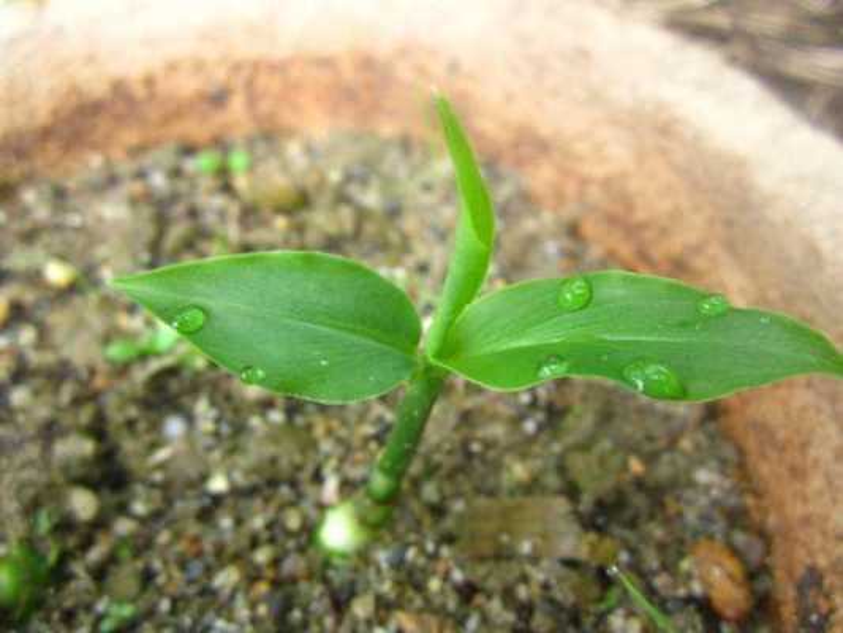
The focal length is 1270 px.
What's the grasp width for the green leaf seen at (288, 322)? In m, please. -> About 0.016 metres across.
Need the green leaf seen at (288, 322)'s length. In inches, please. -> That's around 1.4 inches.
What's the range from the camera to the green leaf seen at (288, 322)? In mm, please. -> It's about 143 millimetres away.
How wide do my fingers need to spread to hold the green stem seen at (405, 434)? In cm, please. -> Roughly 0.4 centimetres.
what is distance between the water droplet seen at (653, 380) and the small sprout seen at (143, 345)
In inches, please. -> That's roughly 3.6 inches.
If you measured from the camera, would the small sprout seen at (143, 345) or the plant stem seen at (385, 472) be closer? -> It looks like the plant stem is nearer.
